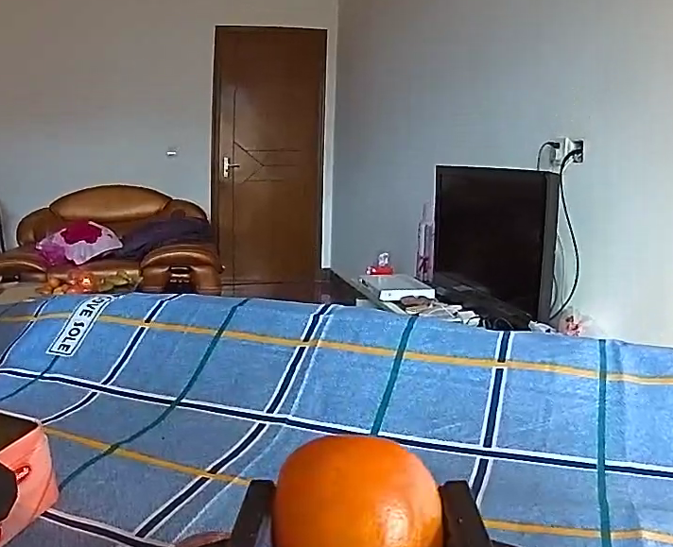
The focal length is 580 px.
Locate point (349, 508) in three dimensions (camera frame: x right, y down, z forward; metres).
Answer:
(0.002, 0.041, 0.095)

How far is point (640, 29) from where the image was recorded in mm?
1340

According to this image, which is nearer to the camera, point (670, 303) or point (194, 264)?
point (670, 303)

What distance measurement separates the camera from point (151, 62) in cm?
406.4

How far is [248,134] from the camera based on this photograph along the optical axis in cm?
440.5

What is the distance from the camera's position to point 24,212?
12.922 ft

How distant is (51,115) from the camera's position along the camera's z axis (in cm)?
390.3

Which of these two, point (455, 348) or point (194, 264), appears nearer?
point (455, 348)

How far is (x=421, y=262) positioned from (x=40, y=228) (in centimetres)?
260.5

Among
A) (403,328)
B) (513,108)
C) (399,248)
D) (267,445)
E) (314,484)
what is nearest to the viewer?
(314,484)

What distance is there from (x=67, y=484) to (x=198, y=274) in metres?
3.153

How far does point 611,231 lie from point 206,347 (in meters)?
1.383

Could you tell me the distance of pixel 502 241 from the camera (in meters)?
1.783

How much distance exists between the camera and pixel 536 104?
73.68 inches

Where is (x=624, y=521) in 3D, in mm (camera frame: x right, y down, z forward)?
(160, 133, 272)

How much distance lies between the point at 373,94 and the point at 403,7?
673 millimetres

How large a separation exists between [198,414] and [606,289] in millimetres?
1431

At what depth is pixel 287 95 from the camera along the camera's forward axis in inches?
174.88

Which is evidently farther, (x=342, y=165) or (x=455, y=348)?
(x=342, y=165)

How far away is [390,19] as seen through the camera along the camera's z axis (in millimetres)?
3259

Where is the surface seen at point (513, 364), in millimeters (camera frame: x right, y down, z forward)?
(131, 65, 413)

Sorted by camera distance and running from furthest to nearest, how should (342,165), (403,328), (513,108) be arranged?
(342,165)
(513,108)
(403,328)

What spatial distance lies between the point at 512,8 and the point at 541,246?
1.020m
